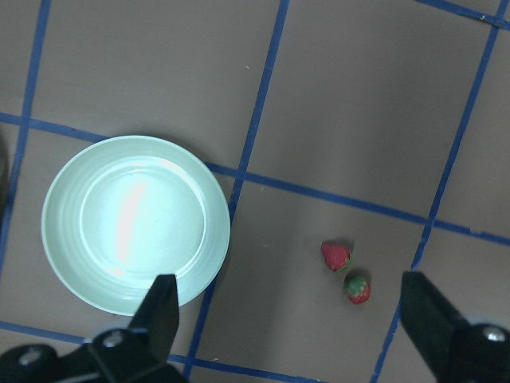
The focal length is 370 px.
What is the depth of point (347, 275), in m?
0.46
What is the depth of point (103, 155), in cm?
39.4
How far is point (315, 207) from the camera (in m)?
0.44
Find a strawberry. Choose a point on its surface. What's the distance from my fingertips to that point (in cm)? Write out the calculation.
Where the fingertips would meet: pixel (288, 281), depth ~ 15.9 cm
Strawberry: pixel (337, 254), depth ~ 42.9 cm
Forward = object depth - fingertip depth = 42.9 - 15.9 = 27.0 cm
Right of the fingertips ~ 7.6 cm
Down from the fingertips ~ 3.6 cm
Total distance = sqrt(forward**2 + right**2 + down**2) = sqrt(27.0**2 + 7.6**2 + 3.6**2) = 28.3 cm
